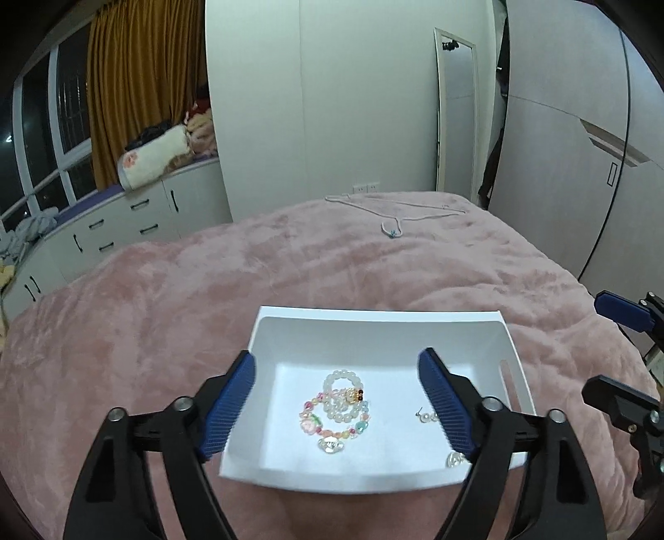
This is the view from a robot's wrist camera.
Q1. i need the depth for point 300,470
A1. Approx. 0.229 metres

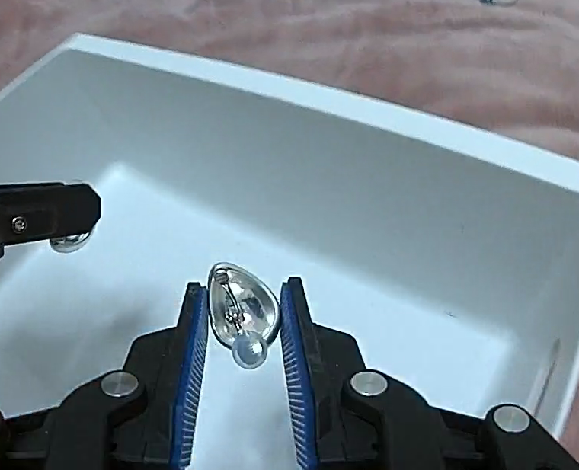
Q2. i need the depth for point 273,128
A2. Approx. 0.192 metres

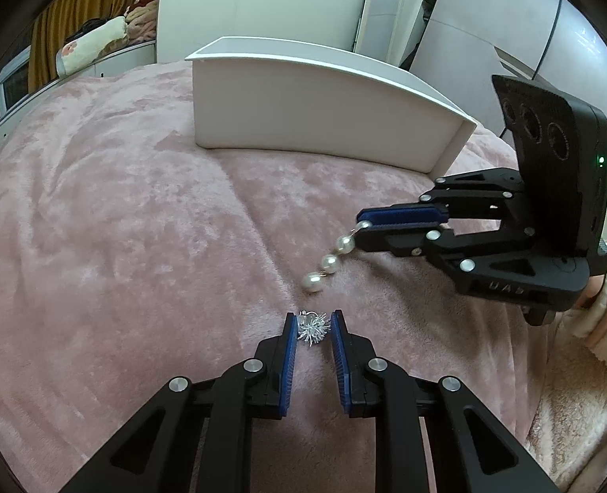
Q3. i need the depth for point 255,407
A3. Approx. 0.063 metres

